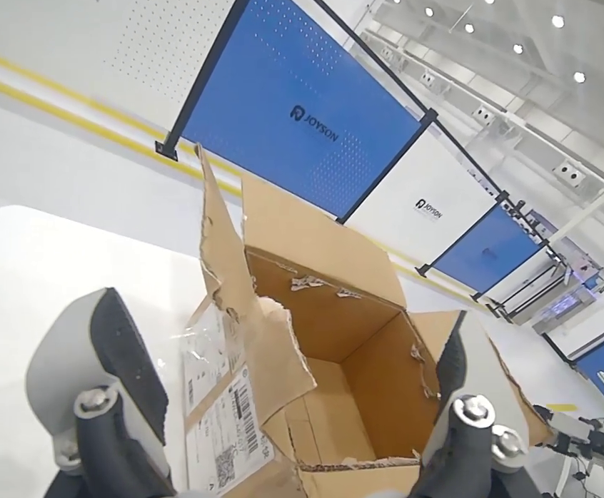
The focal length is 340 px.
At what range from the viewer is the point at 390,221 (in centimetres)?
309.8

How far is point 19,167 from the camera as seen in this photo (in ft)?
4.31

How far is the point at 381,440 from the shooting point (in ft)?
1.55

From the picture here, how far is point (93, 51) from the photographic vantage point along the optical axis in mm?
1765

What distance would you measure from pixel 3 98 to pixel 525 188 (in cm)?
802.5

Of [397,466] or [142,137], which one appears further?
[142,137]

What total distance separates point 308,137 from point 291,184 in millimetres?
352

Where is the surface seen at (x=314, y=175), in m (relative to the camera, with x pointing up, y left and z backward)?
(0.529, -0.091, -2.567)

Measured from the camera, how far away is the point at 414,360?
487 mm

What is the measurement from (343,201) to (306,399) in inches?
95.50

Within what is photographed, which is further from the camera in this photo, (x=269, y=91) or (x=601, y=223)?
(x=601, y=223)

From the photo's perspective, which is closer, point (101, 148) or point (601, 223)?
point (101, 148)

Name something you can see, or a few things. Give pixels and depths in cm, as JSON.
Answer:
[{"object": "box", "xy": [326, 363], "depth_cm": 56.5}]

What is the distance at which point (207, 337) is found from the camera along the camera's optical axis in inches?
14.00

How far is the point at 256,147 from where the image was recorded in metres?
2.32

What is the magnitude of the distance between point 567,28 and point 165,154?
8.05 metres

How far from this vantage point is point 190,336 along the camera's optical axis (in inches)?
15.67

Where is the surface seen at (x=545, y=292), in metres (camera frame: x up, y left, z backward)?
(-0.571, -3.267, -4.527)
